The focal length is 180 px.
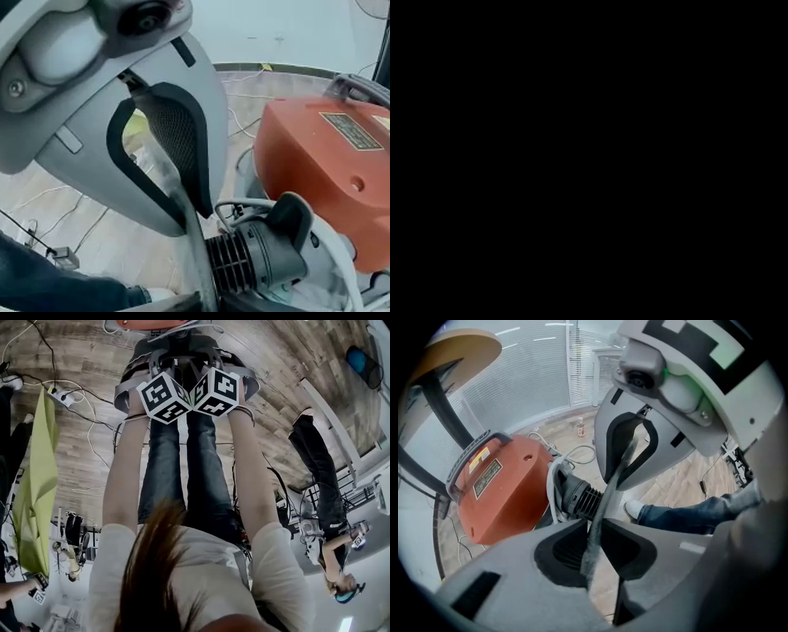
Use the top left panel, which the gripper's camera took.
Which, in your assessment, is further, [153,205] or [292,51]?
[292,51]

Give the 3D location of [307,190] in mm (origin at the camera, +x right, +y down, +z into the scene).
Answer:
(82, 21, 112)

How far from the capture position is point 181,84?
0.11 meters

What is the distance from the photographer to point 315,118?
0.15 metres

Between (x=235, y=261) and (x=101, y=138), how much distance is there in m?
0.12

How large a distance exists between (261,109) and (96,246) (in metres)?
1.14

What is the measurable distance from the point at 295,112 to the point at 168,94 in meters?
0.12

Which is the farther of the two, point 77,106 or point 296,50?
point 296,50

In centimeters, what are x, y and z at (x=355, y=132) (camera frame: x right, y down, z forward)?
(14.6, -3.1, 13.1)

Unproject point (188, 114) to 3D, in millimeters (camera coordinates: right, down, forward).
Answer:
(-4, -27, 119)

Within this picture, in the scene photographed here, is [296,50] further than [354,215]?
Yes

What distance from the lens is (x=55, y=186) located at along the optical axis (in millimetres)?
919

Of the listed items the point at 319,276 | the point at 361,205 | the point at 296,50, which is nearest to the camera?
the point at 361,205

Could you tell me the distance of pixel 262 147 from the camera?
17.6cm

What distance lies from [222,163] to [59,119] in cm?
10.3

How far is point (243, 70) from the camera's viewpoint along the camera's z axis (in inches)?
67.28

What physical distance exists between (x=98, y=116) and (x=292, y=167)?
13.4 cm

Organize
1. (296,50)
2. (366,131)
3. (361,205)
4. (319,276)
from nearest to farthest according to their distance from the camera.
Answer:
(361,205) → (319,276) → (366,131) → (296,50)

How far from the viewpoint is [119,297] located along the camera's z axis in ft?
1.03

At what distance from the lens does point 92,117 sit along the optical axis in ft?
0.30

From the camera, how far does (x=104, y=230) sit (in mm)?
609

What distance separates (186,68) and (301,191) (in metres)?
0.12

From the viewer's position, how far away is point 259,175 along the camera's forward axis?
0.18 m
